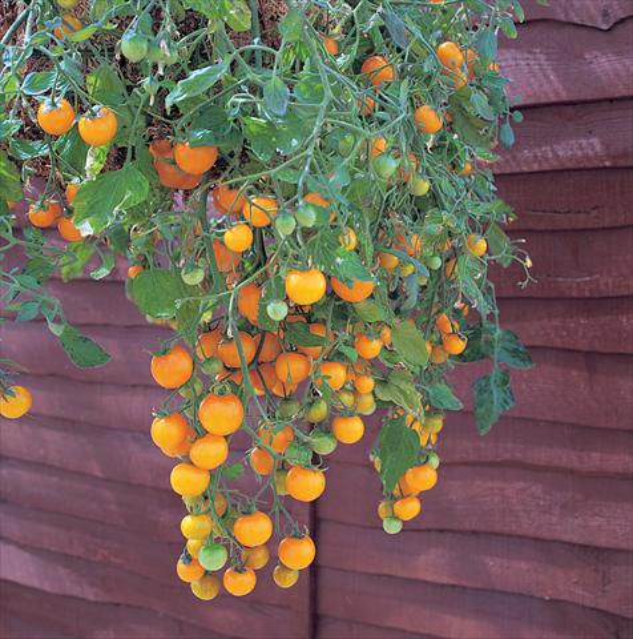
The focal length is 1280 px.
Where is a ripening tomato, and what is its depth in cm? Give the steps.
Pixel: (172, 368)
Opposite edges: (156, 382), (188, 353)
Apparent size = √((188 − 156)² + (382 − 353)²) = 43 px
Physical size ≈ 2.6 cm
Depth = focal length × physical size / apparent size = 1280 × 2.6 / 43 = 77.4 cm
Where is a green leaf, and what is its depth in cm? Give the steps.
Pixel: (396, 451)
Opposite edges: (390, 493), (402, 417)
Apparent size = √((402 − 390)² + (493 − 417)²) = 77 px
Physical size ≈ 5.1 cm
Depth = focal length × physical size / apparent size = 1280 × 5.1 / 77 = 84.8 cm
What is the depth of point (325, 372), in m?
0.804
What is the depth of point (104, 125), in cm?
73.0
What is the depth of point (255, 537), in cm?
80.2
